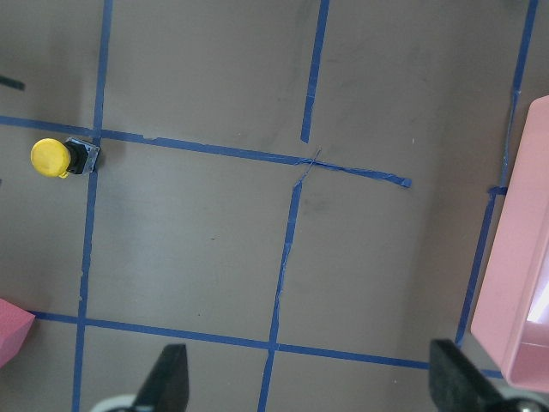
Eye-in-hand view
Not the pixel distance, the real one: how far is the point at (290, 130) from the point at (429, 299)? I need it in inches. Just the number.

10.7

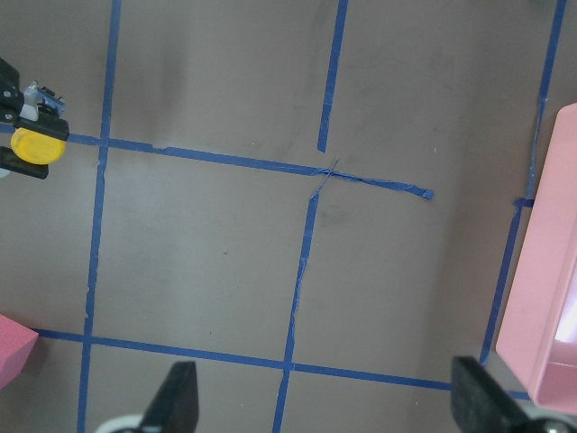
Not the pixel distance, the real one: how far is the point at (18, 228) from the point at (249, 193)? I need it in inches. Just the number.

10.7

